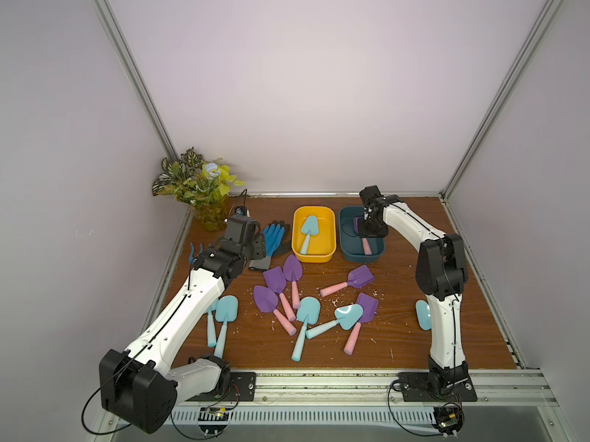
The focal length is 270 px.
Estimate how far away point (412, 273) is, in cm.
97.6
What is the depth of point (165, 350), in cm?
41.7
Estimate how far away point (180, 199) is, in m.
0.969
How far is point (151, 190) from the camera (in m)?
0.954
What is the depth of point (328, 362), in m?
0.793
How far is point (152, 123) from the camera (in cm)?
95.0
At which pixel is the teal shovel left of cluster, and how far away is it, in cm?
(311, 226), 110.5 cm
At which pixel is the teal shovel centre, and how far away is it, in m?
(307, 314), 0.881 m
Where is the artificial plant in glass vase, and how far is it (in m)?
(205, 185), 0.997 m
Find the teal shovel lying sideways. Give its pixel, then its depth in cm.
(347, 315), 87.6 cm
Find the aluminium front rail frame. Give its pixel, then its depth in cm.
(300, 406), 72.6 cm
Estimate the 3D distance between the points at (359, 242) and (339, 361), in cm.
42.5
